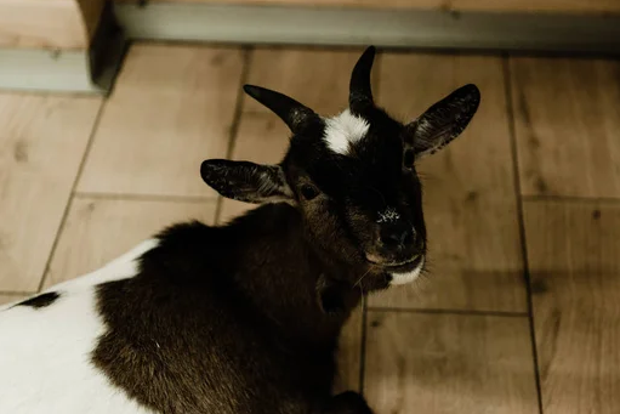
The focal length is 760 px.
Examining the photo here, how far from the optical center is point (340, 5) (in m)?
2.25

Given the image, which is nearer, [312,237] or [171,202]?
[312,237]

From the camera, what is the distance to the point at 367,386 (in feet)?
5.55

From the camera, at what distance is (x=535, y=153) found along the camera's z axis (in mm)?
2045

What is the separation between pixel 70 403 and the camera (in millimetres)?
1260

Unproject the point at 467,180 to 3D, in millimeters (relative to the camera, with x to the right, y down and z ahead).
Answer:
(417, -71, 2004)

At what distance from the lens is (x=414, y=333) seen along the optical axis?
1.76 metres

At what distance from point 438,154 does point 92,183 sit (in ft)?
3.06

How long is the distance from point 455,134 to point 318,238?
0.34 metres

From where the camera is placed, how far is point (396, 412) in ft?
5.43

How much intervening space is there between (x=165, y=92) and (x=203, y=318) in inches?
39.9

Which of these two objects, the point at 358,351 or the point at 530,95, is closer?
the point at 358,351

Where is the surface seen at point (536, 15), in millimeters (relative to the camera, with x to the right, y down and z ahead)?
(660, -558, 2200)

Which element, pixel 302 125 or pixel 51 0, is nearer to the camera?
pixel 302 125

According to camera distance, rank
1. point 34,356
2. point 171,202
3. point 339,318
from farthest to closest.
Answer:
point 171,202 → point 339,318 → point 34,356

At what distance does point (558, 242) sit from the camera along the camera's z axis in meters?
1.88

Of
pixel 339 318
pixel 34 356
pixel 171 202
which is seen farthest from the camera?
pixel 171 202

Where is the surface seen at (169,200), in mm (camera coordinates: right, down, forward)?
(-370, -16, 2009)

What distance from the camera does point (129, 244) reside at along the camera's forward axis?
193 cm

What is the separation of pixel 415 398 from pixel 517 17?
1173 millimetres

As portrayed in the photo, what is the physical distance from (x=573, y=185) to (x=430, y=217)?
393 mm

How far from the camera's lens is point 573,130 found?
208 cm

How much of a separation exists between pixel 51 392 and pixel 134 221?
76 centimetres
